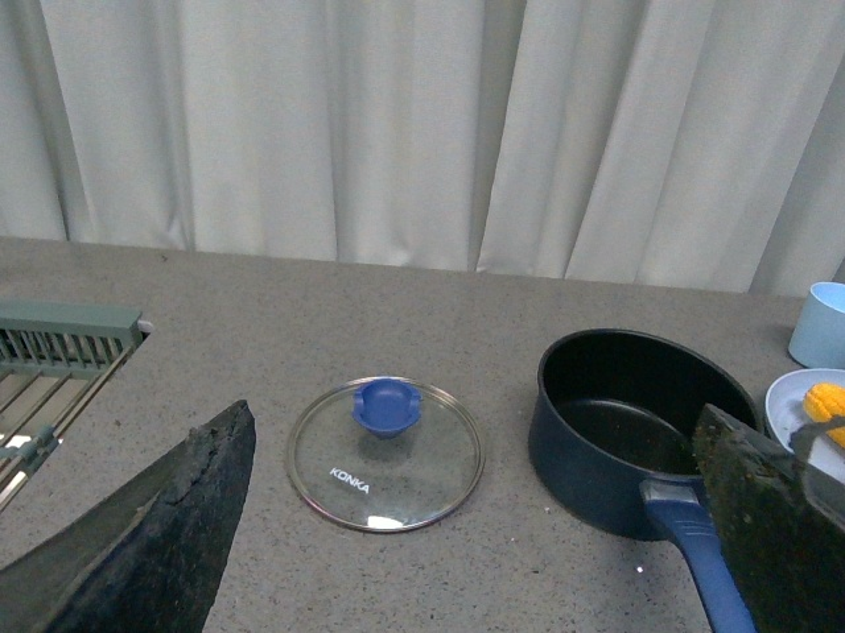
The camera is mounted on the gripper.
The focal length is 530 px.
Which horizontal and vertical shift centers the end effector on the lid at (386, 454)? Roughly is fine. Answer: Left: 0.04 m, then down: 0.26 m
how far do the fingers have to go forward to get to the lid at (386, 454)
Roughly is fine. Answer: Approx. 0.26 m
